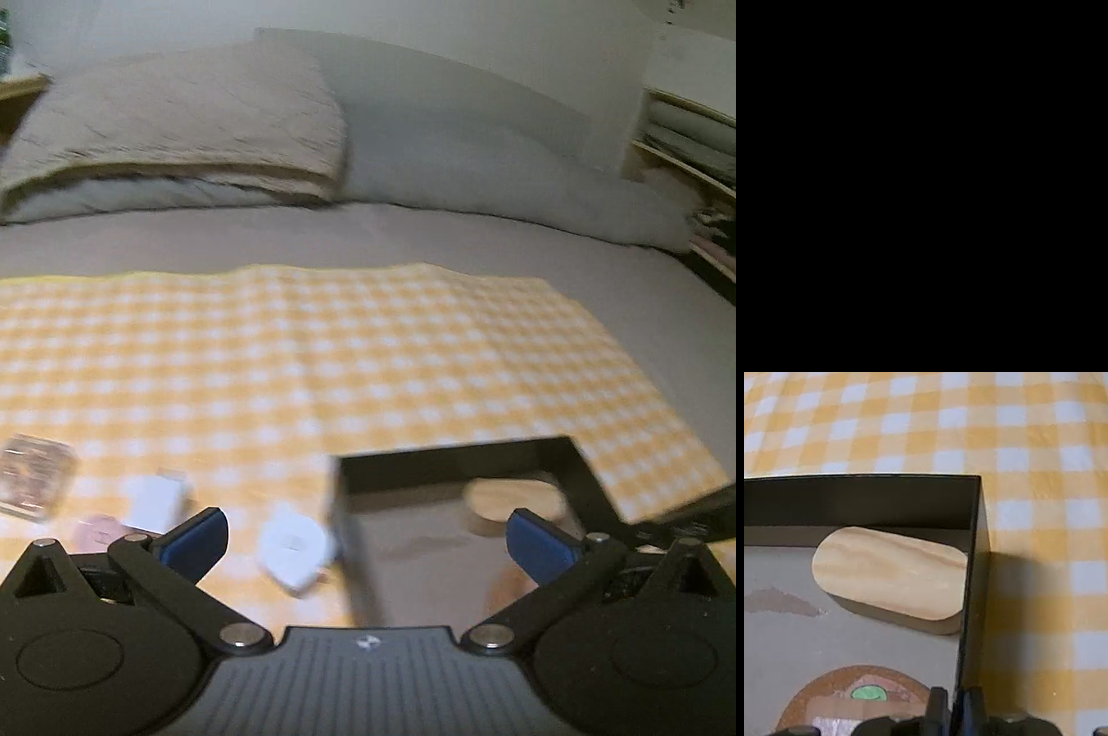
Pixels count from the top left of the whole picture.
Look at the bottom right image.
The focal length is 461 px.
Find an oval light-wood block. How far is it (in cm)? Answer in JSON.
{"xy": [891, 579], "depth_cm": 22.2}
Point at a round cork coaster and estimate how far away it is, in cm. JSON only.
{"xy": [839, 690], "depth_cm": 21.8}
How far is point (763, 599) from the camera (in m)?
0.25
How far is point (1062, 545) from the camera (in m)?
0.24
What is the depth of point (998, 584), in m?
0.24
